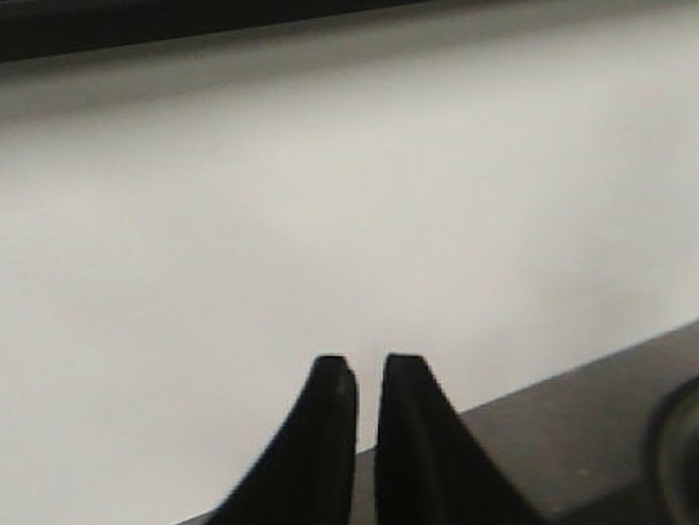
### So how far is the point at (102, 246) from the white wall seen at (336, 198), in cm?
12.5

### What's the depth of the point at (490, 20) in this frame, in cm?
44.2

### please estimate depth for the point at (102, 246)
I need it in cm.
39.3

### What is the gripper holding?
Nothing visible

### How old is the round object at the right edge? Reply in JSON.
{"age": null, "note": "can't tell from the photo"}

### Work out whether the white wall seen at (336, 198) or the point at (482, 308) is the more distant one.
point at (482, 308)

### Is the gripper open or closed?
The gripper is nearly closed, with a narrow gap between its fingertips.

